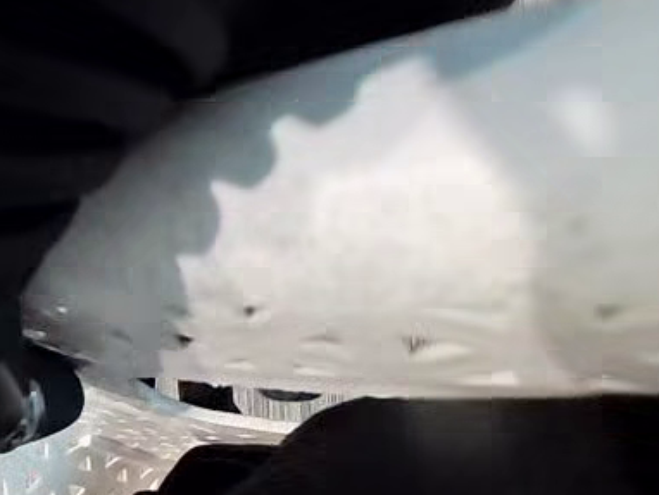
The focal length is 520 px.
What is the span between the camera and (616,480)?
6.4 centimetres

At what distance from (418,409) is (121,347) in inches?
2.04

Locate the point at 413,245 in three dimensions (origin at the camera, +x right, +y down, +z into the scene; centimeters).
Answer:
(0.9, 0.0, 5.8)

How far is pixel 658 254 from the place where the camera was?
52 millimetres

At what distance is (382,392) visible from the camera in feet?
0.28

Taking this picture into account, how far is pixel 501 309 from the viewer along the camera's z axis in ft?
0.20

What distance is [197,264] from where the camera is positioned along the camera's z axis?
0.07 m

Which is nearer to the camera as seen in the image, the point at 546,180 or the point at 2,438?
the point at 546,180

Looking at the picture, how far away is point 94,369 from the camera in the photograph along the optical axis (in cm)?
10.1

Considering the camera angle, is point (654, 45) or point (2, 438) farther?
point (2, 438)

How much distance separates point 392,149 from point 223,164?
0.02 meters

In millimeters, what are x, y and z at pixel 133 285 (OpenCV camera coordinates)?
(-28, 5, 71)

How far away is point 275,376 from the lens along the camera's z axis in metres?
0.09

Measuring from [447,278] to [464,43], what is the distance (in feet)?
0.08

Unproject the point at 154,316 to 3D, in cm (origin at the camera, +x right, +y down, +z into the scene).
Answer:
(-2.6, 1.0, 7.5)

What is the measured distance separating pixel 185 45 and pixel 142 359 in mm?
62

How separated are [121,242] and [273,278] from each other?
0.02 metres

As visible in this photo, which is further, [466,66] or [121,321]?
[121,321]

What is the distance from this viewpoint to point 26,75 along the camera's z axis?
41mm

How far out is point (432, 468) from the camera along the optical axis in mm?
74
